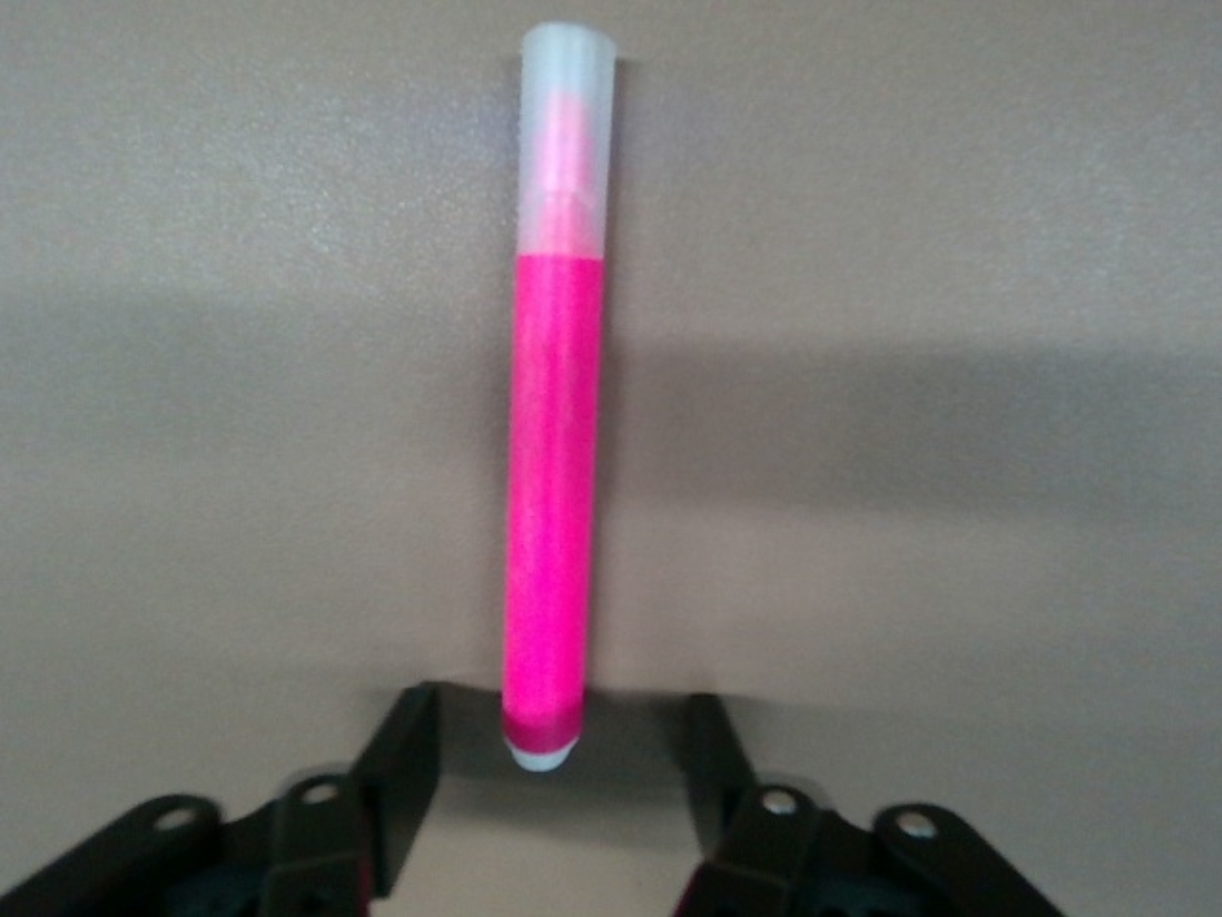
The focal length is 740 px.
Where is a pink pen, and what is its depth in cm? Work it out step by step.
Pixel: (566, 58)
Opposite edges: (513, 395), (597, 399)
Size in pixels = √((597 − 513)² + (399 − 395)²) = 84 px
Actual size ≈ 1.4 cm
Depth = focal length × actual size ÷ size in pixels = 740 × 1.4 ÷ 84 = 12.3 cm
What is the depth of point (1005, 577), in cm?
14.1
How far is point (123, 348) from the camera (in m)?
0.144
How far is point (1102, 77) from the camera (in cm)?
12.2
